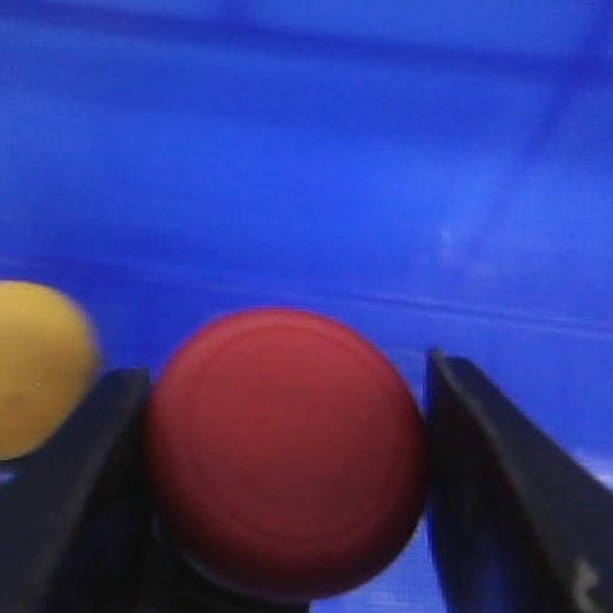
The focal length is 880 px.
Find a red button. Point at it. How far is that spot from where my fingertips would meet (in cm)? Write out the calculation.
Where the fingertips would meet: pixel (293, 433), depth ≈ 11.7 cm
Red button: pixel (290, 453), depth ≈ 10.2 cm
Ahead = object depth - fingertip depth = 10.2 - 11.7 = -1.5 cm
Right of the fingertips ≈ -0.1 cm
Down from the fingertips ≈ -0.2 cm
Straight-line distance = √(ahead² + right² + down²) = √((-1.5)² + (-0.1)² + (-0.2)²) = 1.5 cm
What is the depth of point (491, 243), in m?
0.238
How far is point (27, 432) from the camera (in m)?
0.186
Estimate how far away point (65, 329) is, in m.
0.194
